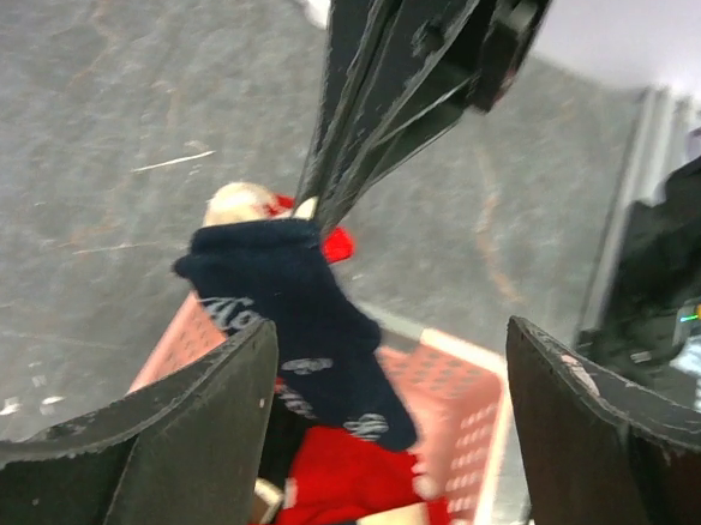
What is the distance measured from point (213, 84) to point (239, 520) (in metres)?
0.494

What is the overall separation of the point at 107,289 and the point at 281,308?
0.898ft

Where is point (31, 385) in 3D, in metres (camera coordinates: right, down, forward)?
(-0.218, 0.085, 0.374)

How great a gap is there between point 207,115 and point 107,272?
183mm

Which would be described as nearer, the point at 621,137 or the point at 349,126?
the point at 349,126

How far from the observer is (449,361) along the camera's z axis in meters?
0.339

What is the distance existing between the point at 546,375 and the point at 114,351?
358 mm

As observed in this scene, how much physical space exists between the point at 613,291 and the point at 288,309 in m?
0.378

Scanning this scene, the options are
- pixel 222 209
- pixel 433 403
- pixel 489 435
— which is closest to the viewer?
pixel 222 209

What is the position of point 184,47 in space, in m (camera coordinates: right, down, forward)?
(-0.171, -0.223, 0.554)

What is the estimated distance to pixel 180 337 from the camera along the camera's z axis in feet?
1.074

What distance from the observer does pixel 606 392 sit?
8.6 cm

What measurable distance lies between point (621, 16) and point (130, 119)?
554 mm

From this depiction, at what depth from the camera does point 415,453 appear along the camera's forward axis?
37.2cm

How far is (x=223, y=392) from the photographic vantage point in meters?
0.104

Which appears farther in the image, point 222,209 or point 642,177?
point 642,177

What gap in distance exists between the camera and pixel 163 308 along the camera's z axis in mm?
412

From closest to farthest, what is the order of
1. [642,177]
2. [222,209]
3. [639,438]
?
[639,438] → [222,209] → [642,177]

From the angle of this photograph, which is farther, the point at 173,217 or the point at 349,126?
the point at 173,217

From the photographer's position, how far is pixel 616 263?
477 millimetres

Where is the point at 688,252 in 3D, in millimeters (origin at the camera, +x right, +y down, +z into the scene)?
(255, -8, 369)

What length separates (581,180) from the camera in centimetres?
53.4

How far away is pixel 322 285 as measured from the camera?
0.600 feet
